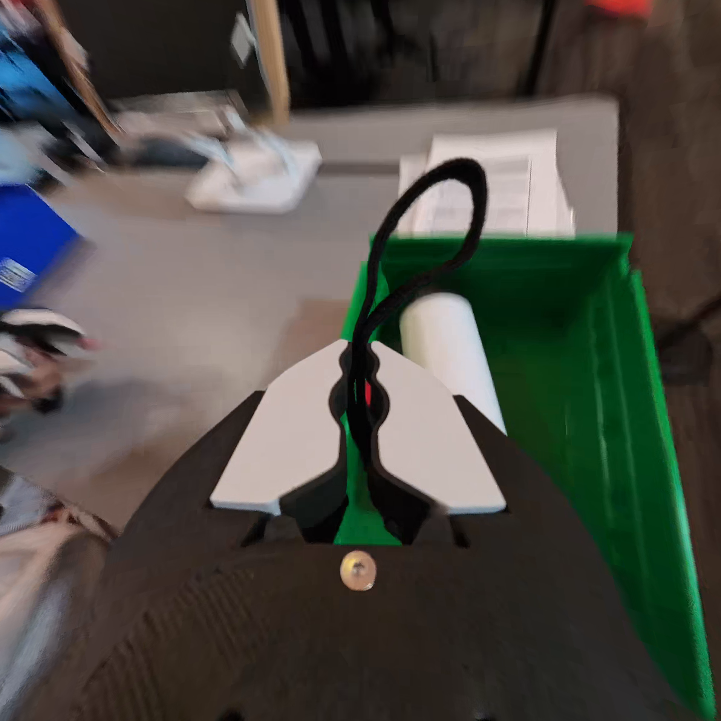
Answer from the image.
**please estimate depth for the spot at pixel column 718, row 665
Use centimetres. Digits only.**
66.8

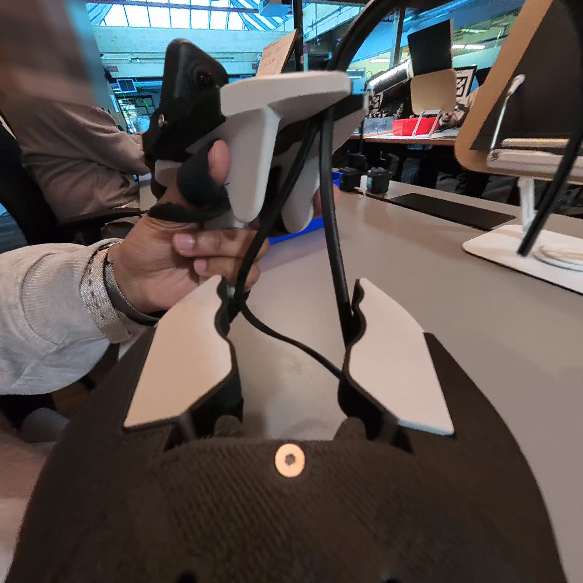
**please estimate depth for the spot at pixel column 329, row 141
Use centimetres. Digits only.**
10.7

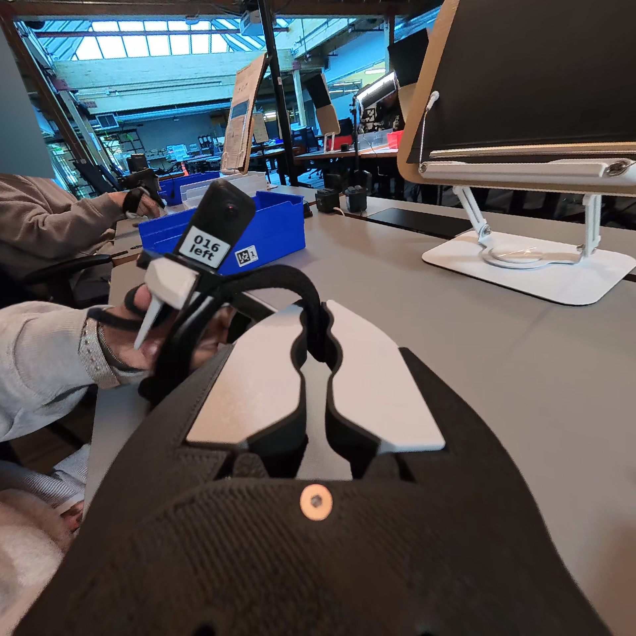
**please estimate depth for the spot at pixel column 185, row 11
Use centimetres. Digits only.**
436.6

